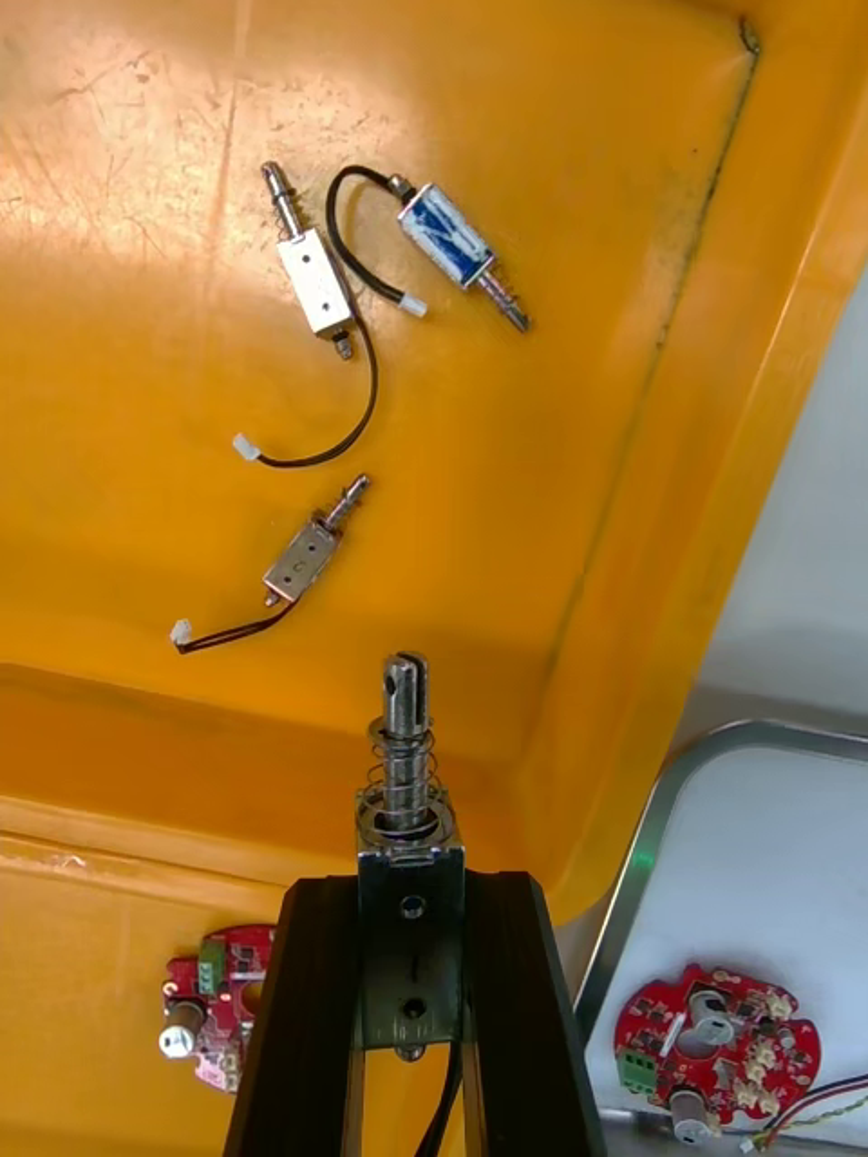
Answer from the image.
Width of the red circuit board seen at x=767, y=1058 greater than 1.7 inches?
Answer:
yes
